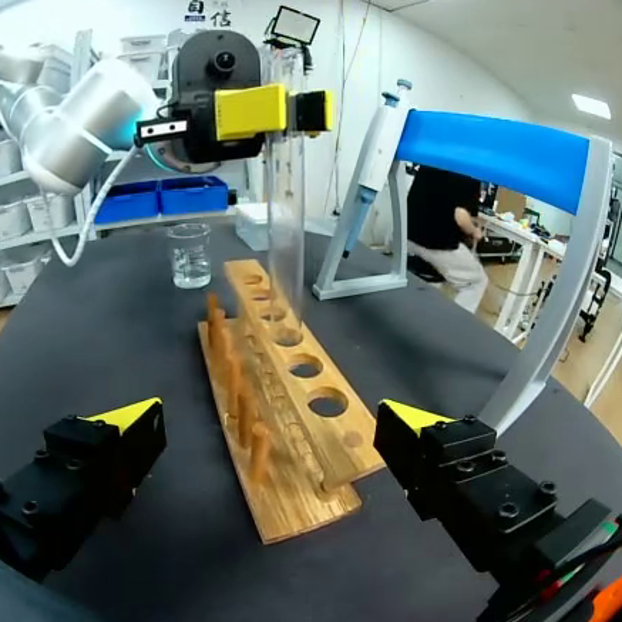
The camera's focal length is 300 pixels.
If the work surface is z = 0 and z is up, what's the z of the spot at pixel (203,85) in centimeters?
25.3 centimetres.
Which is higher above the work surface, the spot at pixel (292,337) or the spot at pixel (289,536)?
The spot at pixel (292,337).
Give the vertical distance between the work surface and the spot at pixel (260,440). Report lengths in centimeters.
7.0 centimetres.
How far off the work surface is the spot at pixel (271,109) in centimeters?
22.1 centimetres.
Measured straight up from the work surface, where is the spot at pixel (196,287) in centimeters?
0.0 centimetres.
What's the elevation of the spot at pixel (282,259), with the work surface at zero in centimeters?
14.1 centimetres.
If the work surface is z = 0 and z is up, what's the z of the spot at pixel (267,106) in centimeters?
22.2 centimetres.
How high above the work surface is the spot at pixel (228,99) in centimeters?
22.8 centimetres.
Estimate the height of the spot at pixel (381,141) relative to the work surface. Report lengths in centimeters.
21.8 centimetres.
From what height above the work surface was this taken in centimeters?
20.5 centimetres.
